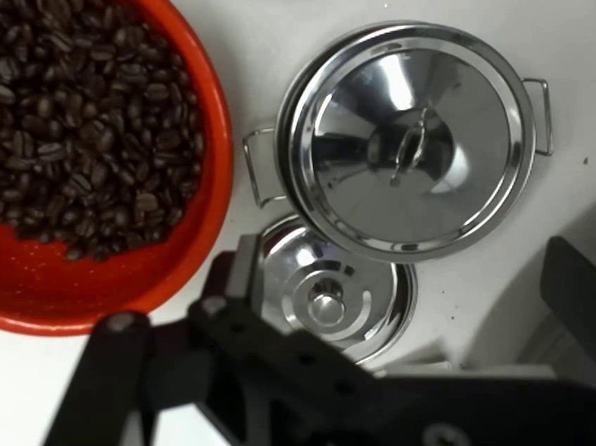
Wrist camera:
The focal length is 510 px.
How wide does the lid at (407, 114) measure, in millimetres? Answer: 102 mm.
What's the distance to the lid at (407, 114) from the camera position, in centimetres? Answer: 20.2 cm.
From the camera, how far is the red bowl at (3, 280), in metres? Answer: 0.236 m.
